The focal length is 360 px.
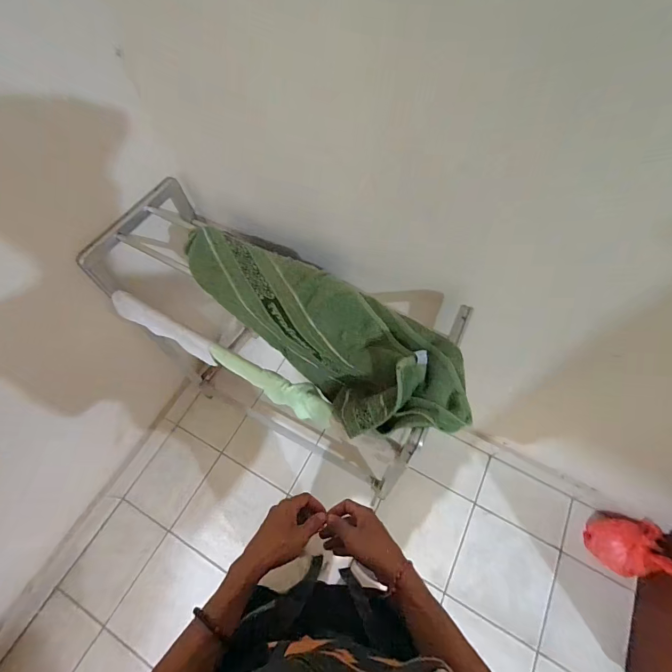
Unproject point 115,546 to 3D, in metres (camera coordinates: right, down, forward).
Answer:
(-0.779, 0.745, 1.262)

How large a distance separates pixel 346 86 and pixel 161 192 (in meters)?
0.515

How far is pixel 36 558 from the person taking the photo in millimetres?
1088

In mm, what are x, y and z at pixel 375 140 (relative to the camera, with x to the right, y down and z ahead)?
(96, -471, 861)

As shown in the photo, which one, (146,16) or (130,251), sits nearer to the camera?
(146,16)

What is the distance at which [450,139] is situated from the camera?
82.6 centimetres

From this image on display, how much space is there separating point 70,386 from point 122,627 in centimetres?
83.2

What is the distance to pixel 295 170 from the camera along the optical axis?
0.913 metres

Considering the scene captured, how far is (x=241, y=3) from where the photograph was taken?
709 mm

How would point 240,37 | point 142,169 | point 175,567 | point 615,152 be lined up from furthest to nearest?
point 175,567 → point 142,169 → point 240,37 → point 615,152

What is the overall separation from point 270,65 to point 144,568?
1565 millimetres

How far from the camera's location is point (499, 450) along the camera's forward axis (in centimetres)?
135.1

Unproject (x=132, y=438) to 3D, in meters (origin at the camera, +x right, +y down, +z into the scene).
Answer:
(-0.715, 0.359, 1.255)

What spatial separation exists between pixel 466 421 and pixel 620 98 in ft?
2.026

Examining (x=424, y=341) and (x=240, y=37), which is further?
(x=240, y=37)

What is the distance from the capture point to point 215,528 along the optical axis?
1284 millimetres

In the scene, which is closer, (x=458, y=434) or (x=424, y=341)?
(x=424, y=341)

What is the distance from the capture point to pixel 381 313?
71.7cm

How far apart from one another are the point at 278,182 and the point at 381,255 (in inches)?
12.94

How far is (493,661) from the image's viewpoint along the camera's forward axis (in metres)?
1.077

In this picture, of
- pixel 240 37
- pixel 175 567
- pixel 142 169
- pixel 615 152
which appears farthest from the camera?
pixel 175 567

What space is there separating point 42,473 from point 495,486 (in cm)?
145.4

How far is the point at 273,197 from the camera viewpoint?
0.949 metres
